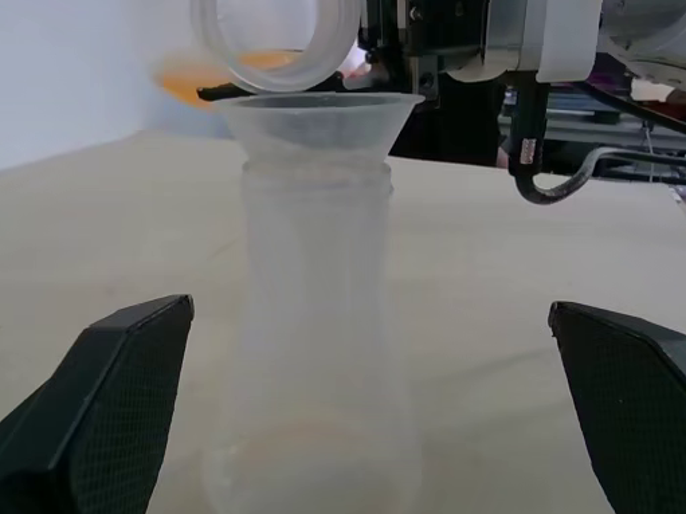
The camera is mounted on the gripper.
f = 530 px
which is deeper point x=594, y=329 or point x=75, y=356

Point x=594, y=329, by depth.

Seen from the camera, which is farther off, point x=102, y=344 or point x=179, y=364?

Point x=179, y=364 is the more distant one.

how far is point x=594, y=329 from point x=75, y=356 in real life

Around 7.9 cm.

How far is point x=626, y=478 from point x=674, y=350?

My estimate is 2.0 cm.

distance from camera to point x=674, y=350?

Roughly 7.1 cm from the viewpoint.

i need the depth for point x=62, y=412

Around 5.9 cm.

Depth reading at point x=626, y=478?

Somewhere near 7.4 cm.

